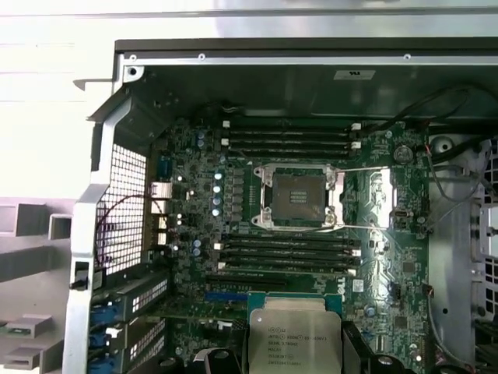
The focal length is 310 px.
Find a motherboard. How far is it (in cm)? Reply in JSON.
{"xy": [268, 204], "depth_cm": 34.5}
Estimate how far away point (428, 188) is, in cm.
33.6
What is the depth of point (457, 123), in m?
0.344
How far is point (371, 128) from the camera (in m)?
0.320
